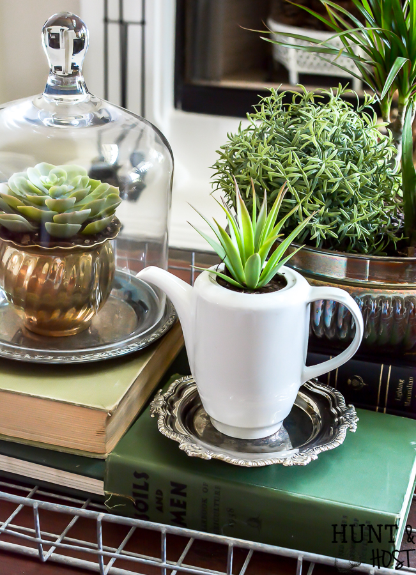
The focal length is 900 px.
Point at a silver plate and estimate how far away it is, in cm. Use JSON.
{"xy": [282, 447], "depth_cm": 74.7}
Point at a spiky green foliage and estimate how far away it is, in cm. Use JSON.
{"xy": [319, 169], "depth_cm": 78.7}
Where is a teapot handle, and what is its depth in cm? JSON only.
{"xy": [354, 342], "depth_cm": 73.7}
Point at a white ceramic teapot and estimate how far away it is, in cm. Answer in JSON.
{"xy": [250, 347], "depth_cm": 70.8}
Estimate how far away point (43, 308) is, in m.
0.84
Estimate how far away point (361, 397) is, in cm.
83.7
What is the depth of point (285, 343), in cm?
71.6
